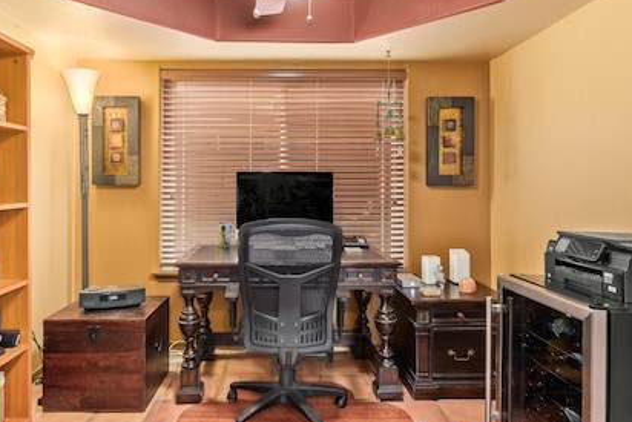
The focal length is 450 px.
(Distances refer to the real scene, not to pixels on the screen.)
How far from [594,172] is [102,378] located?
283 centimetres

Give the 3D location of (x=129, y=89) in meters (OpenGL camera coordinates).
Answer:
(-1.38, 0.90, -3.16)

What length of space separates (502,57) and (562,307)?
2201mm

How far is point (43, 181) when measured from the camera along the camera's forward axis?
2804mm

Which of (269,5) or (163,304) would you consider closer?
(269,5)

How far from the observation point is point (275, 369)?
3163mm

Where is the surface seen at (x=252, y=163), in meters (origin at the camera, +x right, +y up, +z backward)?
(-0.49, 0.36, -3.33)

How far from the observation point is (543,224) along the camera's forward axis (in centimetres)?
278

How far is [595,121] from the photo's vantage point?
230 centimetres

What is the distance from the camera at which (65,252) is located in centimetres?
311

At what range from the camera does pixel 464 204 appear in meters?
3.46

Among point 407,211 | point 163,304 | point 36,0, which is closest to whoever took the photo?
point 36,0

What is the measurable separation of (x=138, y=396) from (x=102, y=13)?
6.94ft

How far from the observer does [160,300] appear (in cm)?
293

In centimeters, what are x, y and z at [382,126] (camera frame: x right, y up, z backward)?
(49, 64, -340)

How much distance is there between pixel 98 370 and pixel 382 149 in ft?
7.84

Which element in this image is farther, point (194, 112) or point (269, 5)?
point (194, 112)

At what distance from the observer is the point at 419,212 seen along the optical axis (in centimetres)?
344

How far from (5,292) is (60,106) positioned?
1.60m

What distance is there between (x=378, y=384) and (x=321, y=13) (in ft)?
7.69

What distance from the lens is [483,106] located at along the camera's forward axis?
3.40 metres

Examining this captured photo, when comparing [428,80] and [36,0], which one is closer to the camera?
[36,0]

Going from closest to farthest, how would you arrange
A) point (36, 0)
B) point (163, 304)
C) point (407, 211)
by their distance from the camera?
1. point (36, 0)
2. point (163, 304)
3. point (407, 211)
